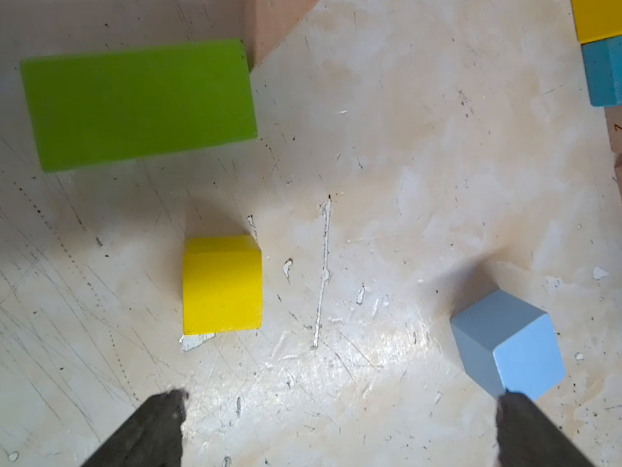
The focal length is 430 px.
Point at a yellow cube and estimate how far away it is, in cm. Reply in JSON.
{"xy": [222, 285], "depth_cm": 13.7}
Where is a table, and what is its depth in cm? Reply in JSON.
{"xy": [376, 341], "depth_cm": 18.4}
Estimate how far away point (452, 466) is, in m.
0.202
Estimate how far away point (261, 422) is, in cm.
17.1
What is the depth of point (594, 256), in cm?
22.0
